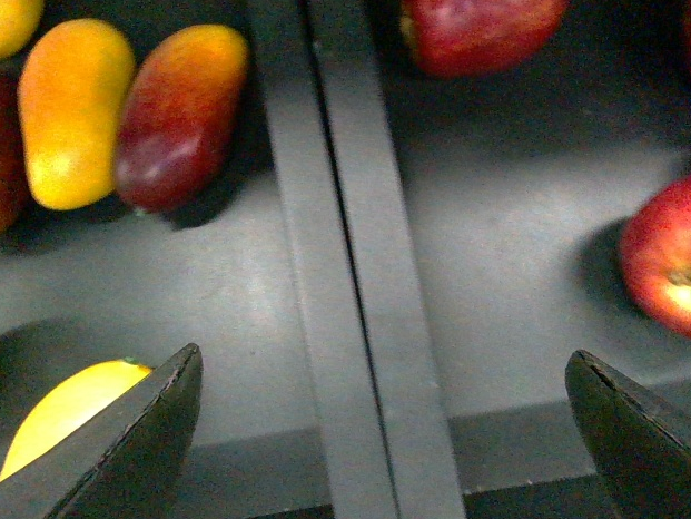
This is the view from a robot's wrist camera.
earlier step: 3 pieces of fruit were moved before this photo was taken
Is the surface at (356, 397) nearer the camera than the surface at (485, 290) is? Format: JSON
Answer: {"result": true}
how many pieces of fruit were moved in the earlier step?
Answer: 3 pieces
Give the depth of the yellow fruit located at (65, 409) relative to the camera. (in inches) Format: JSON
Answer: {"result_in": 8.5}
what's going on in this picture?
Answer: a gripper is held over two dark grey bins side by side, with yellow and reddish fruit in the left one and red fruit in the right one.
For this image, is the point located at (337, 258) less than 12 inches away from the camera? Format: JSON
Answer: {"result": true}
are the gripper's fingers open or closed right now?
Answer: they're open, with a wide gap between them.
